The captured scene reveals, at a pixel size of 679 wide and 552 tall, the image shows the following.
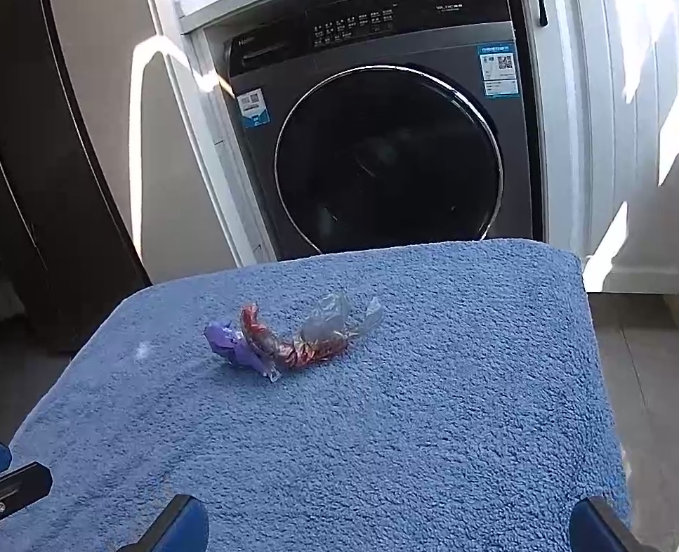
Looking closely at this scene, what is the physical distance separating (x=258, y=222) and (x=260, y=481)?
0.852 m

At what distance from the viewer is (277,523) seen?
8.72 inches

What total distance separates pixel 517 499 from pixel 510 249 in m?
0.287

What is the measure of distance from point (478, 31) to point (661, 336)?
0.838m

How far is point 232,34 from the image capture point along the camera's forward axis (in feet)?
2.801

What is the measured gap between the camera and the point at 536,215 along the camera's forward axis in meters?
0.864

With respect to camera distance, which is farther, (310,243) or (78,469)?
(310,243)

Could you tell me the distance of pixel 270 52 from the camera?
828 mm

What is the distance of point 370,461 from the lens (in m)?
0.245

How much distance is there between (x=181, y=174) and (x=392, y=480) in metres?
0.902

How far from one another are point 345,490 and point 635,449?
71.7cm

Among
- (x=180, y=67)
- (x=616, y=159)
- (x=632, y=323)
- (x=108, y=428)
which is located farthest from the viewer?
(x=632, y=323)

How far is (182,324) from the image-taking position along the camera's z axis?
0.477 metres

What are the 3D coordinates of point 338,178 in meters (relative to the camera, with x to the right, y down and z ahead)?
(-0.006, -0.211, 0.911)

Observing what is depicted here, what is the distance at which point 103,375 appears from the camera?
1.424 ft

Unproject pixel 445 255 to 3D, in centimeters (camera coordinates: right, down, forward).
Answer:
(11.0, -2.4, 44.5)

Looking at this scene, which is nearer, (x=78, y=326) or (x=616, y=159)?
(x=616, y=159)

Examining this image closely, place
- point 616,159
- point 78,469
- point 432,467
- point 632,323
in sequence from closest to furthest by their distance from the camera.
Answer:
1. point 432,467
2. point 78,469
3. point 616,159
4. point 632,323

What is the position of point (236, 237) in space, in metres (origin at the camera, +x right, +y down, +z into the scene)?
(-0.251, -0.102, 1.040)

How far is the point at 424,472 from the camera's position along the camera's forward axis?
226mm

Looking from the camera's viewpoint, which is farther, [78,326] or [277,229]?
[78,326]

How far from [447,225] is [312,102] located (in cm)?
37.9

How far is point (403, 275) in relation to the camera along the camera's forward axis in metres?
0.423
